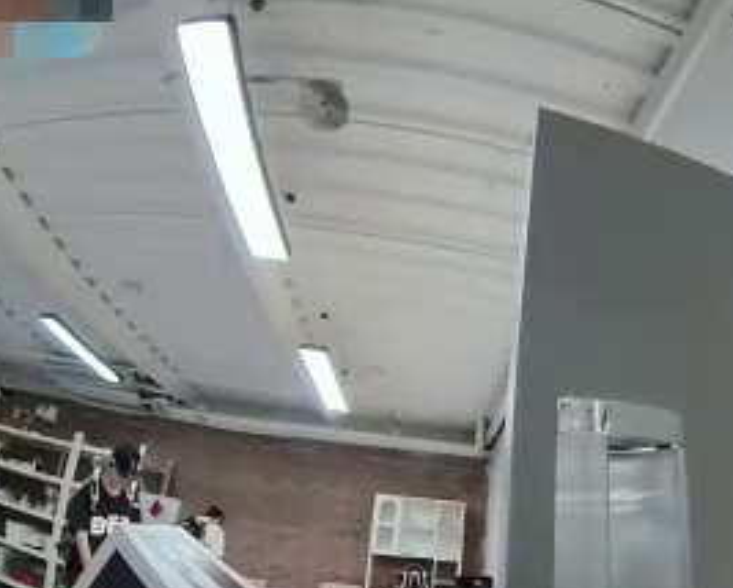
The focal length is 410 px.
between the point at (328, 245) and the point at (514, 64) which is further from camera
a. the point at (514, 64) b. the point at (328, 245)
b
Camera distance of the point at (350, 427)?
a. 464 centimeters b. 964 centimeters c. 223 centimeters
a
Does the gap between the lens and the point at (437, 306) exceed 600 centimeters?
a. Yes b. No
b
Estimate the true distance between the point at (476, 152) and the point at (328, 245).
a. 80 centimeters b. 40 centimeters c. 114 centimeters d. 56 centimeters
c
How far is the point at (344, 484) from me, looking through this camera?
a. 457 centimeters b. 218 centimeters
a
Is the camera closer to the point at (476, 152) than to the point at (284, 561)?
a. No b. Yes
b
Estimate how far the point at (514, 64) lies from the point at (344, 484) in the physical scene.
a. 677 centimeters b. 436 centimeters c. 280 centimeters
b
What's the spatial distance between the point at (284, 561) and the point at (437, 306)?
a. 218 centimeters b. 337 centimeters
b
